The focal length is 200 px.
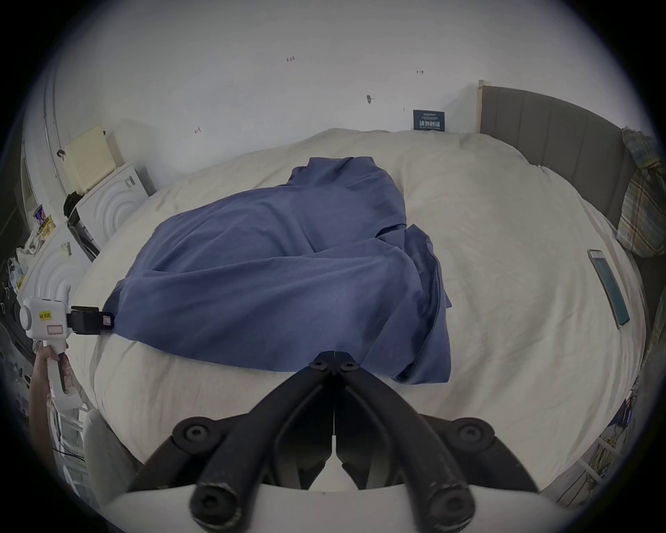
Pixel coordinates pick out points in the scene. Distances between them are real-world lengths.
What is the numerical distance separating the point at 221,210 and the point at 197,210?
11.1 cm

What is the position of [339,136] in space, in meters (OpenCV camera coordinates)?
(0.027, -0.565, 0.735)

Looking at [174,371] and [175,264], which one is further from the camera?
[175,264]

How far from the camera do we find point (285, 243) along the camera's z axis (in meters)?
0.26

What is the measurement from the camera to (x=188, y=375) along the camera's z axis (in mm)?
155

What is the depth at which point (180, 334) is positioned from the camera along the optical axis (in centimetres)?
17.1

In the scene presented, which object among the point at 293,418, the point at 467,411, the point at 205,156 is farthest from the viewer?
the point at 205,156

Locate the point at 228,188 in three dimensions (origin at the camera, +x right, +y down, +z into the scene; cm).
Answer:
(-30.2, -22.6, 49.0)

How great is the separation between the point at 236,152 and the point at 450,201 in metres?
1.14

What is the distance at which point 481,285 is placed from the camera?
6.91 inches

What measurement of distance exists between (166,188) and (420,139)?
1.35 meters

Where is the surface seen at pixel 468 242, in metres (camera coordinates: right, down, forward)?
(0.176, -0.032, 0.218)

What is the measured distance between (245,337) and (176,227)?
0.40m

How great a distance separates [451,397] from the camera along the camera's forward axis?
116mm

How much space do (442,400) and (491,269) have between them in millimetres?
160

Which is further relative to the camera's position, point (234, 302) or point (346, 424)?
point (234, 302)

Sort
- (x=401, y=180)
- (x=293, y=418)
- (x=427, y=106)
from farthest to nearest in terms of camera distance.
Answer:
(x=427, y=106) > (x=401, y=180) > (x=293, y=418)

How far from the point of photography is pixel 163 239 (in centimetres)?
35.4

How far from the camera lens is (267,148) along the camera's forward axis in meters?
0.93

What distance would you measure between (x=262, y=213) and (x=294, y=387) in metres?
0.31

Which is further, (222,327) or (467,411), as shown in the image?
(222,327)

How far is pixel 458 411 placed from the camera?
0.11m

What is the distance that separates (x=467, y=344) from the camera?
0.14m
